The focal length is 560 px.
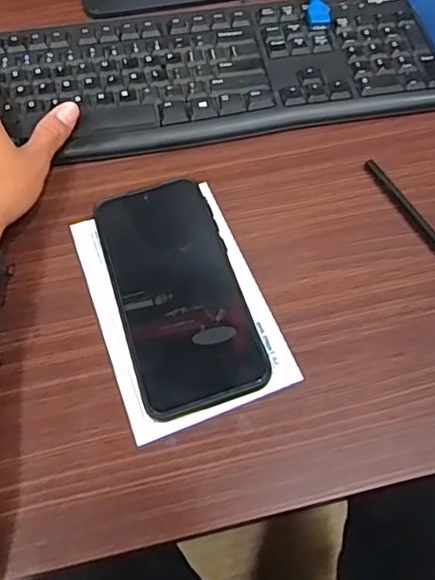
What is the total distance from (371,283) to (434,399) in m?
0.08

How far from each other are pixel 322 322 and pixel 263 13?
0.29 meters

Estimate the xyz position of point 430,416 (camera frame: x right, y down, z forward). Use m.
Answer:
(0.126, 0.072, 0.354)

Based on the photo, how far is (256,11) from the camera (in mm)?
492

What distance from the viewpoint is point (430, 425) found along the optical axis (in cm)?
35.1

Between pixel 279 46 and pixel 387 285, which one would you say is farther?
pixel 279 46

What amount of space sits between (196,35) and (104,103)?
0.363ft

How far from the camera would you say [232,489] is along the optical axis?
33.6 centimetres

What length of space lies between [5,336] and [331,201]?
25.1 cm

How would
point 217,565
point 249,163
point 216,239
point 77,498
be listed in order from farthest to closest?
1. point 217,565
2. point 249,163
3. point 216,239
4. point 77,498

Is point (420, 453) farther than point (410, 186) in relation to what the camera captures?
No

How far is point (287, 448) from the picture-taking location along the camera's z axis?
347mm

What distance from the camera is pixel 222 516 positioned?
0.33 m

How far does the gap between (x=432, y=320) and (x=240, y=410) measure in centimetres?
13.9

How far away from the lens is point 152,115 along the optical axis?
438mm

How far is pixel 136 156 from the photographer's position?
44.1 centimetres

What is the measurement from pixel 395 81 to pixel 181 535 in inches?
14.48

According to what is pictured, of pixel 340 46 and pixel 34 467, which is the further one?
pixel 340 46

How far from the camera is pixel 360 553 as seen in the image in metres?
0.61

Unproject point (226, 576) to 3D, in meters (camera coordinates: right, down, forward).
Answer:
(0.013, 0.456, 0.992)

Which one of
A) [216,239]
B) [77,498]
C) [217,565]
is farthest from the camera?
[217,565]

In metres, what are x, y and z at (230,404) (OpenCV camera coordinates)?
(0.008, 0.067, 0.353)

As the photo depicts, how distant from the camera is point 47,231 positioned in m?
0.41
